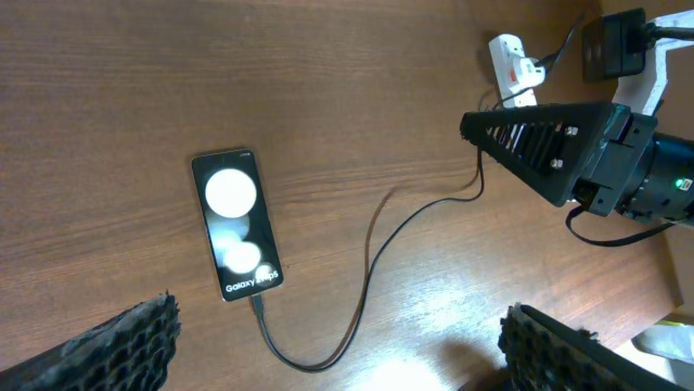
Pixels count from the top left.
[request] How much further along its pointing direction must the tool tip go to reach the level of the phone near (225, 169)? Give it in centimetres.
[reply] 30.4 centimetres from the fingertips.
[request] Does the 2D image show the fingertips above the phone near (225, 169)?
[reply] No.
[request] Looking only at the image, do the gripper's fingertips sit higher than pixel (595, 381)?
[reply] Yes.
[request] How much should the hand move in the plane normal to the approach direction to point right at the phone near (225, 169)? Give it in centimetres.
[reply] Go 14.0 centimetres to the left and 7.8 centimetres down.
